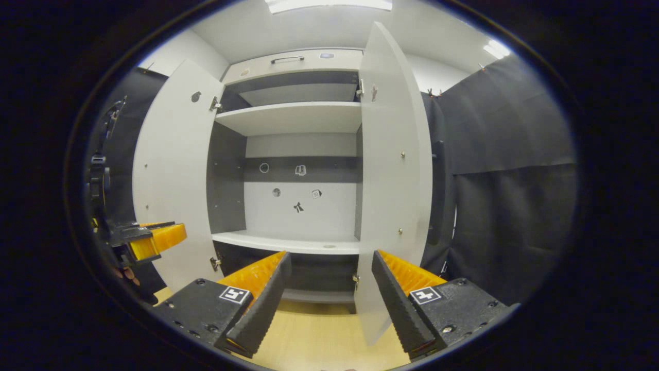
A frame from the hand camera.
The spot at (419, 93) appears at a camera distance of 13.4 cm.
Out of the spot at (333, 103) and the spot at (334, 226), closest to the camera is the spot at (333, 103).
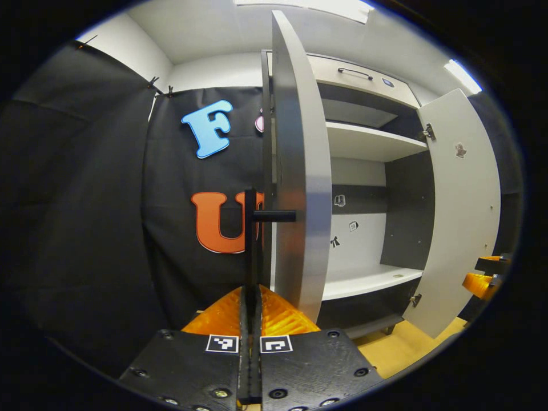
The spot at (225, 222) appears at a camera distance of 79.3 cm.
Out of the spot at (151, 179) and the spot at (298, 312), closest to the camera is the spot at (298, 312).
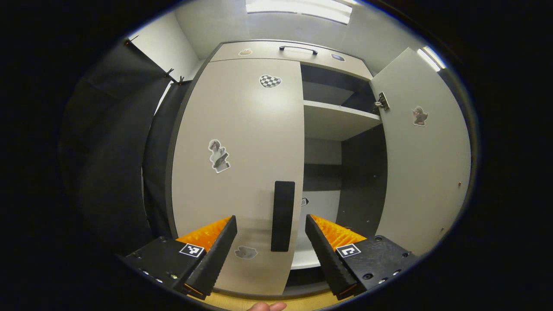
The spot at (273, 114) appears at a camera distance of 24.2 cm.
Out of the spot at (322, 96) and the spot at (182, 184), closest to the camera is the spot at (182, 184).
